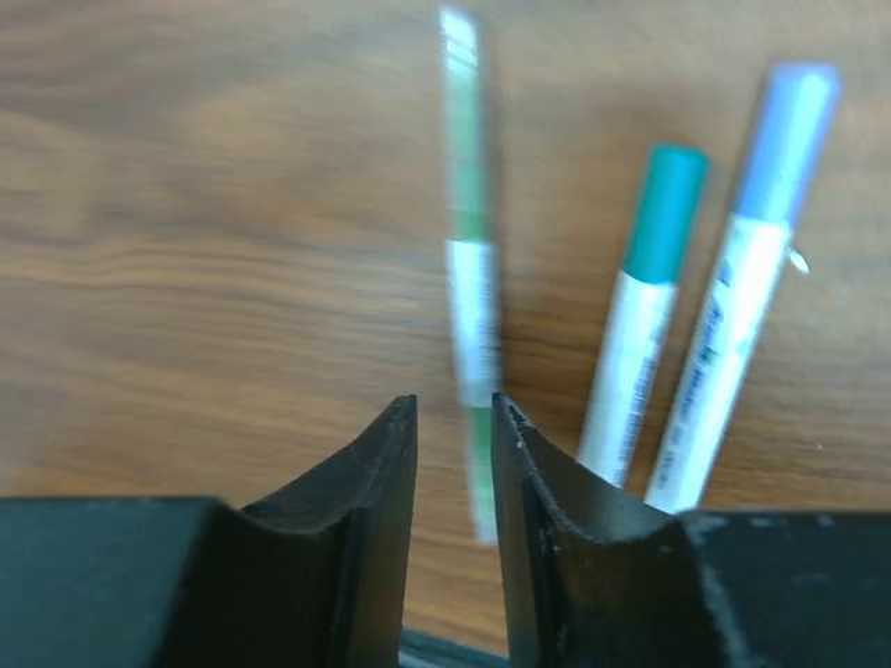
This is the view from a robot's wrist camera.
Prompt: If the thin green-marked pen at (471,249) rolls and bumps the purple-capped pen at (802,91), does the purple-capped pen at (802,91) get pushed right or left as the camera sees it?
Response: right

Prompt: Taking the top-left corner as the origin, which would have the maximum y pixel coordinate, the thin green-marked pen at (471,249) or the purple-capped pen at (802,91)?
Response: the thin green-marked pen

